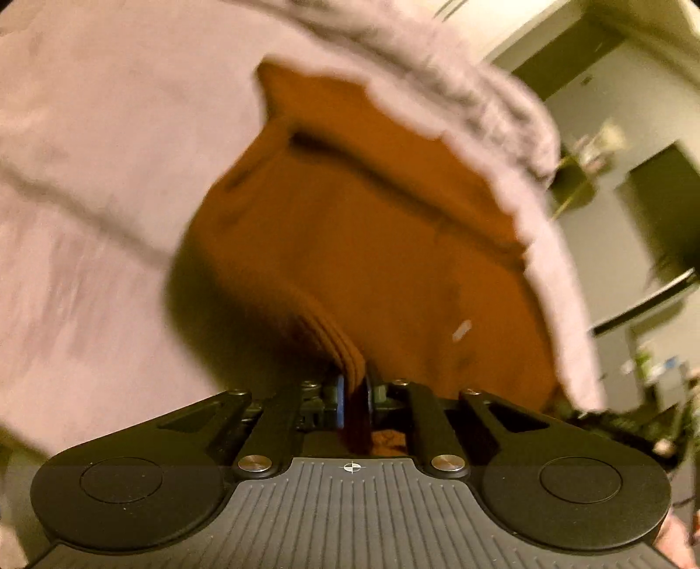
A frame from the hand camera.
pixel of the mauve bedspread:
(x=88, y=175)
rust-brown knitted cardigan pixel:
(x=359, y=245)
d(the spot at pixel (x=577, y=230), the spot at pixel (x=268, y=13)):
95.3 inches
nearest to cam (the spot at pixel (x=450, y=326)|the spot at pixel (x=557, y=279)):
the spot at pixel (x=450, y=326)
